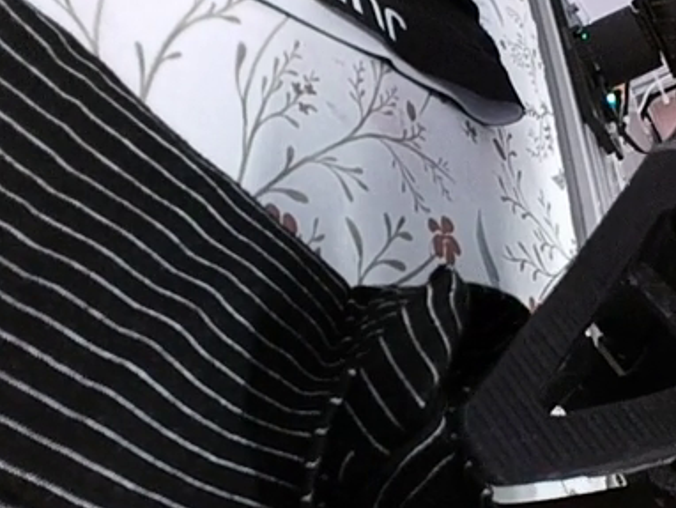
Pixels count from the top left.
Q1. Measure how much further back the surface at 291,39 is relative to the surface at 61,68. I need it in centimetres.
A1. 6.5

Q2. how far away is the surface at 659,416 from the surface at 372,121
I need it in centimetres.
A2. 12.5

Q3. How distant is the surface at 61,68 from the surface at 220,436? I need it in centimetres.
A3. 7.2

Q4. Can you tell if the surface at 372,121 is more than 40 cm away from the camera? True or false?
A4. false

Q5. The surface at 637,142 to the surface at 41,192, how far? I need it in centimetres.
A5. 59.3

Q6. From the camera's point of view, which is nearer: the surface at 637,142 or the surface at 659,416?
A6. surface at 659,416

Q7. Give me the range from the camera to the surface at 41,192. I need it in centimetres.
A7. 9.2

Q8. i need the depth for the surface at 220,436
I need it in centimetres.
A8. 10.0

